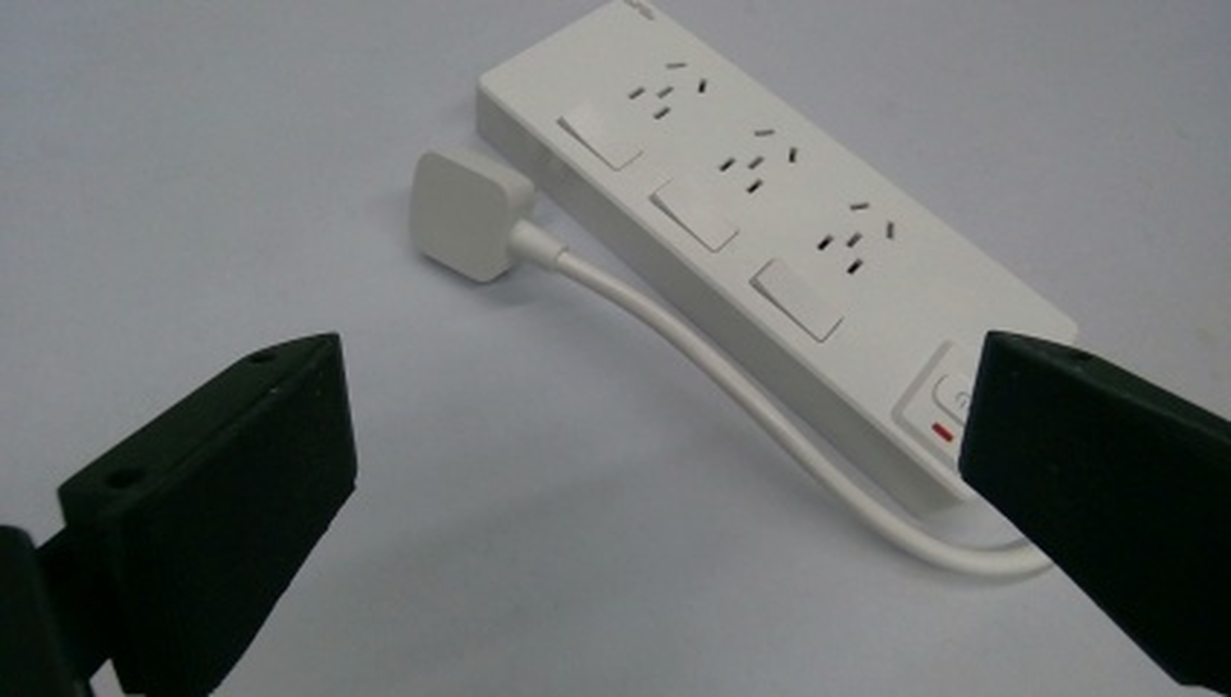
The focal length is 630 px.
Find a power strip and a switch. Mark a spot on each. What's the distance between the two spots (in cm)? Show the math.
Power strip: pixel (814, 268), depth ≈ 20.8 cm
Switch: pixel (680, 196), depth ≈ 21.3 cm
Gap across the image ≈ 5.0 cm
Depth gap = 21.3 - 20.8 = 0.5 cm
Total distance = √(gap across the image² + depth gap²) = √(5.0² + 0.5²) = 5.0 cm
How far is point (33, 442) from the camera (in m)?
0.177
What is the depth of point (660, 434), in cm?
20.2
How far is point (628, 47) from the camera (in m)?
0.243
